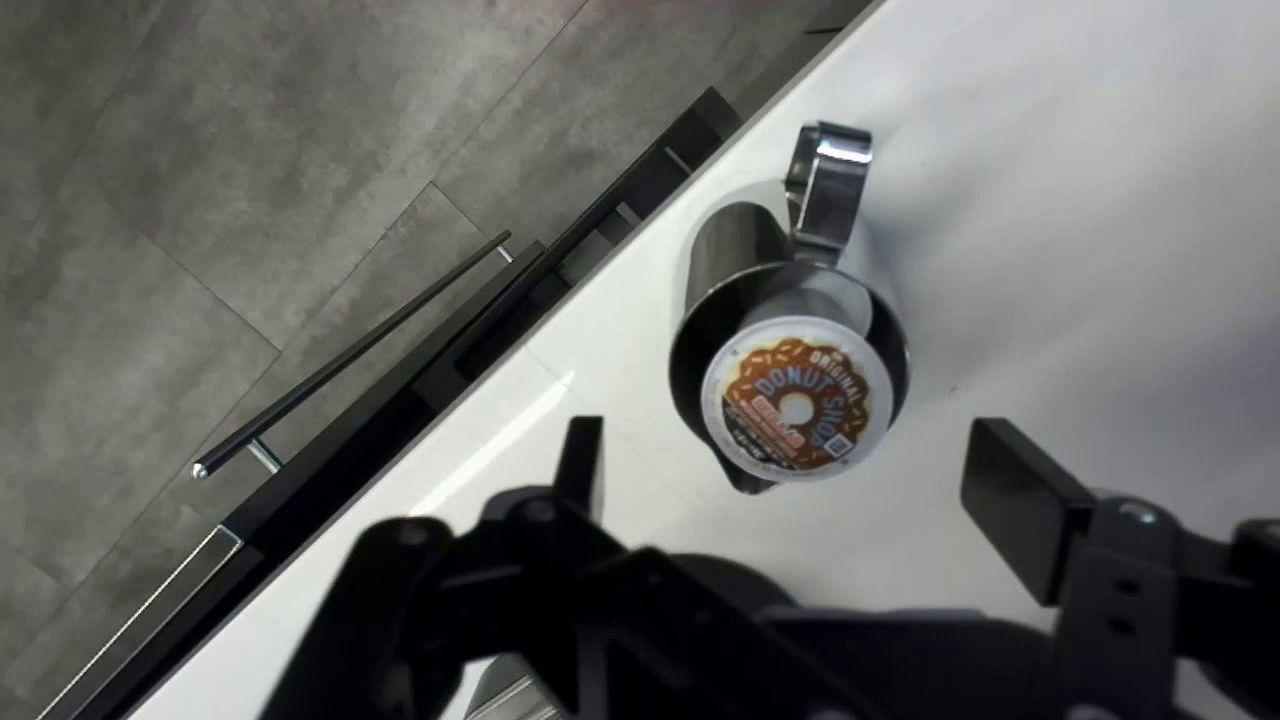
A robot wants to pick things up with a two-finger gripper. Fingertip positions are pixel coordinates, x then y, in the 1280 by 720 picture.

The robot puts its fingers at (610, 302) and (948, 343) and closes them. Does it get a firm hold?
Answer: Yes

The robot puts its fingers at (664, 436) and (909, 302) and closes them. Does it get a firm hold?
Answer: Yes

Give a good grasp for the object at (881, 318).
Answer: [[649, 407], [892, 287]]

